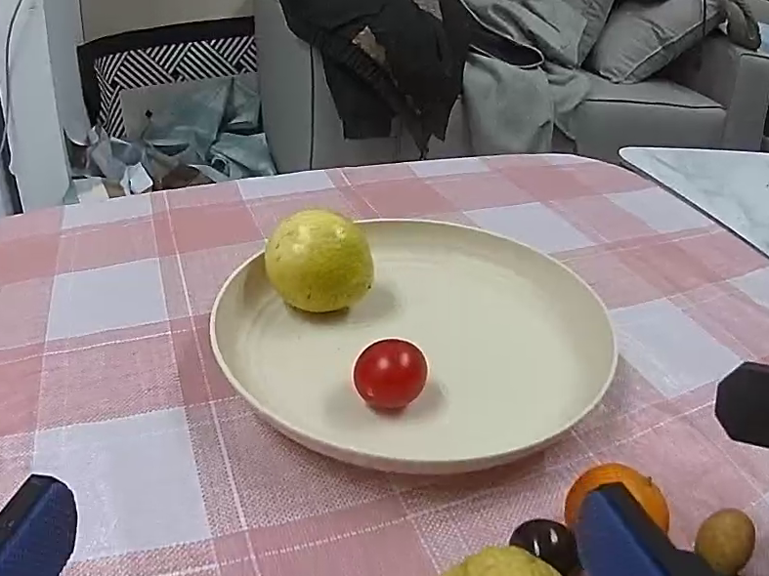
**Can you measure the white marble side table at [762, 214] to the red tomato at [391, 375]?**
77.3 cm

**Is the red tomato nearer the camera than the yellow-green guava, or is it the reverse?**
The red tomato

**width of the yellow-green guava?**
5.6 cm

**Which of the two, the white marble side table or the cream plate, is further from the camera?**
The white marble side table

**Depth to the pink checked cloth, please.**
27.1 cm

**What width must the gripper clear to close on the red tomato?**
3.2 cm

